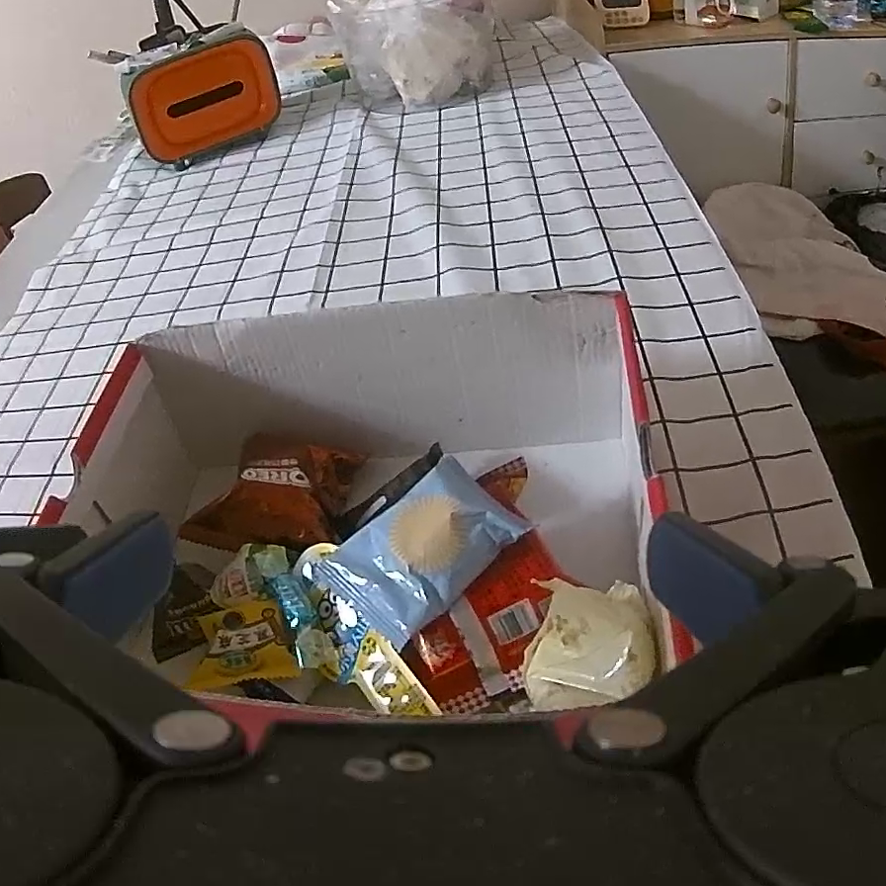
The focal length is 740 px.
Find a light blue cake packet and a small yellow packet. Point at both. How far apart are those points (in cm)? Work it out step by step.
Light blue cake packet: pixel (414, 560), depth ≈ 30.3 cm
Small yellow packet: pixel (243, 635), depth ≈ 31.7 cm
Gap in the image plane ≈ 9.0 cm
Depth gap = 31.7 − 30.3 = 1.4 cm
Total distance = √(gap in the image plane² + depth gap²) = √(9.0² + 1.4²) = 9.1 cm
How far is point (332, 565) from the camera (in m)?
0.32
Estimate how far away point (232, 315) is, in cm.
60.9
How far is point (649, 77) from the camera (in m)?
0.94
